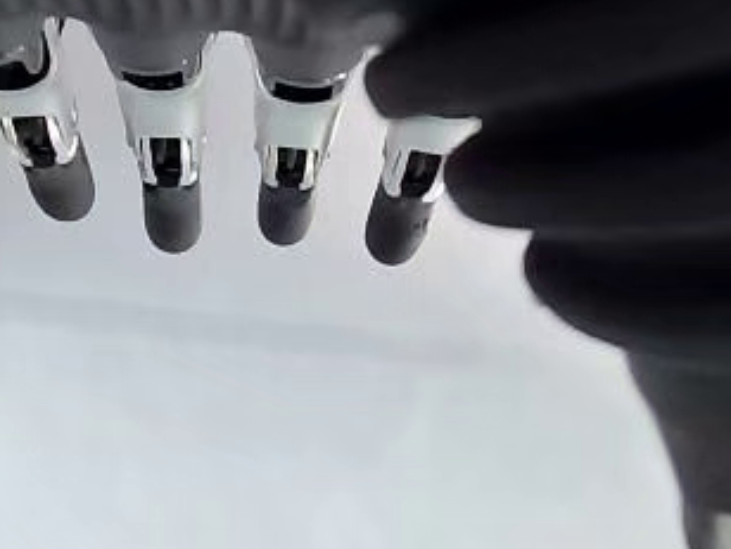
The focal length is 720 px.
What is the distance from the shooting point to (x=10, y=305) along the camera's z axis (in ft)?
2.349

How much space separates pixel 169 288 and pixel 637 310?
0.790m

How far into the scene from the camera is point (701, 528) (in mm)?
106

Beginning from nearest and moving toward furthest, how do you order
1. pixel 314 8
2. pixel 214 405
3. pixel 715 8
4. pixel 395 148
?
pixel 715 8 → pixel 314 8 → pixel 395 148 → pixel 214 405

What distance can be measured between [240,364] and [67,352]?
18.4cm

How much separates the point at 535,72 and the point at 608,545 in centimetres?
86.3

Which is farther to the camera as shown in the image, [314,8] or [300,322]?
[300,322]

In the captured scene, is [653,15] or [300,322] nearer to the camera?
[653,15]

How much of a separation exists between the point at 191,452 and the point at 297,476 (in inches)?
4.41

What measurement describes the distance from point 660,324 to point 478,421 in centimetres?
82.7

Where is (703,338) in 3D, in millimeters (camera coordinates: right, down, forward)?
(31, 6, 69)

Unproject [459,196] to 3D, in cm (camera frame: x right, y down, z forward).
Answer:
(1.0, -0.8, 8.1)

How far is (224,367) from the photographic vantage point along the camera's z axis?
0.773 m

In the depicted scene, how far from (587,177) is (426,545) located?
2.349 feet

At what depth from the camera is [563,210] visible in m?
0.072

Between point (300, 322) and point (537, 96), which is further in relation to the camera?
point (300, 322)

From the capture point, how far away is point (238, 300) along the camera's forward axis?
0.854 meters

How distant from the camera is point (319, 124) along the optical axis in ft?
0.496

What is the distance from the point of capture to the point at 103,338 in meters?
0.736

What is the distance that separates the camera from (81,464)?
0.631 m

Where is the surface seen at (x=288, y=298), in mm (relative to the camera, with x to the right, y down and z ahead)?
(-97, 31, 890)

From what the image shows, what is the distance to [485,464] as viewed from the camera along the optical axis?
2.724ft

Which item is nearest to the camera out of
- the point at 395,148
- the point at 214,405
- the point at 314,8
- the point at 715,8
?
the point at 715,8
